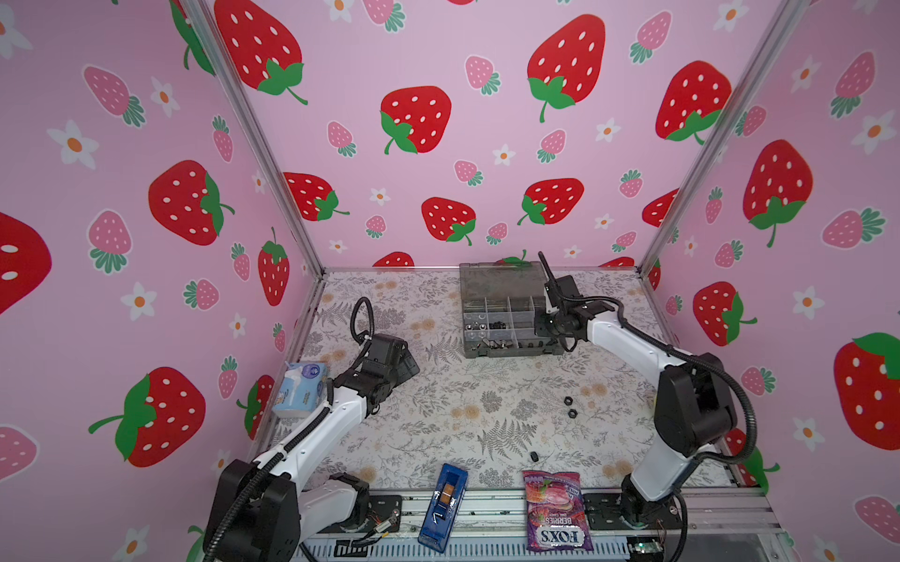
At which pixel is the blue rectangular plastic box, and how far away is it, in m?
(448, 493), 0.716 m
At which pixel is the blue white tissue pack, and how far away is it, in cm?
(298, 392), 86.7 cm
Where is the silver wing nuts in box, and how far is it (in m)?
(493, 345), 1.020 m
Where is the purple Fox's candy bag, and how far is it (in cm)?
(554, 511), 73.5 cm
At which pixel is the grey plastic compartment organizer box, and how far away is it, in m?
(486, 290), 1.170 m
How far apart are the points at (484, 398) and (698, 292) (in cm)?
69.3
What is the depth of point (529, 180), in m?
1.024
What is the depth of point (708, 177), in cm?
96.3
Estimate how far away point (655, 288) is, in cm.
121.7
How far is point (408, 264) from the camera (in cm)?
126.2
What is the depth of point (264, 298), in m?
0.956
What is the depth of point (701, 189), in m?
0.985
